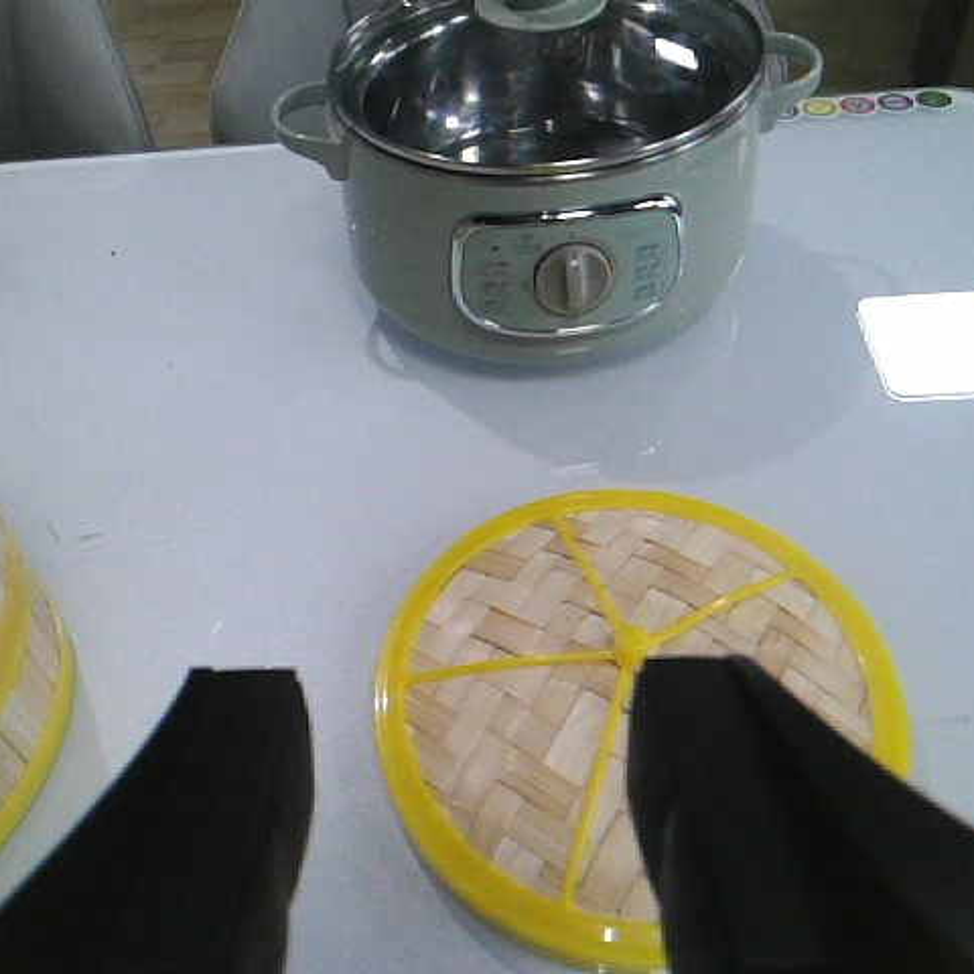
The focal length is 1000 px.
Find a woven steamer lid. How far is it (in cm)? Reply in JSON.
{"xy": [518, 644], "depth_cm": 43.1}
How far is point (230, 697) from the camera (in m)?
0.101
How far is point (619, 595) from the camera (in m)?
0.440
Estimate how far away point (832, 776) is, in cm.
8.2
